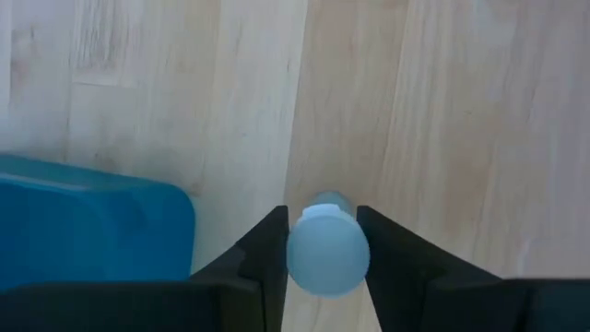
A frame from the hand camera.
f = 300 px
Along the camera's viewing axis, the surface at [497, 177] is 133 mm out.
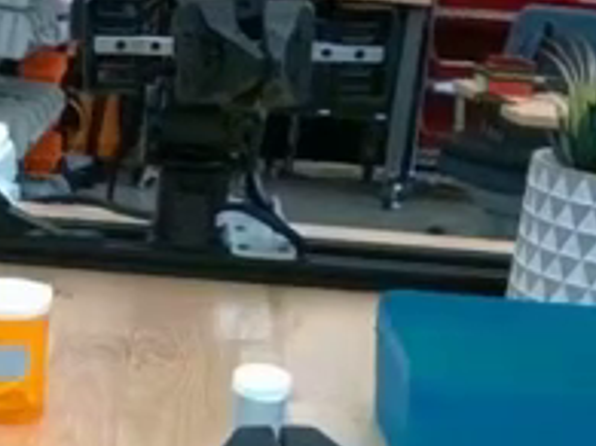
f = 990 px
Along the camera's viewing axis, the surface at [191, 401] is 545 mm out.
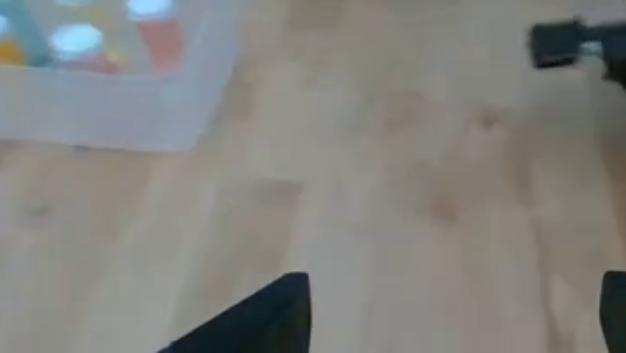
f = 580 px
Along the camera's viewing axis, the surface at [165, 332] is 297 mm out.
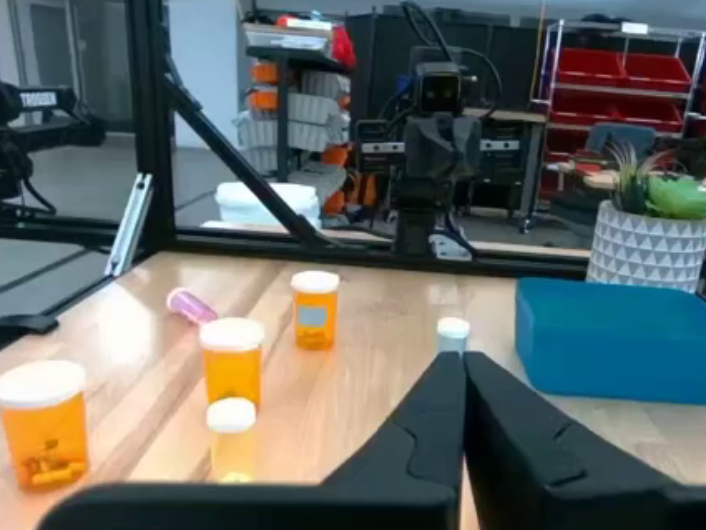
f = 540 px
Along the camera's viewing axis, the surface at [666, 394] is 434 mm out.
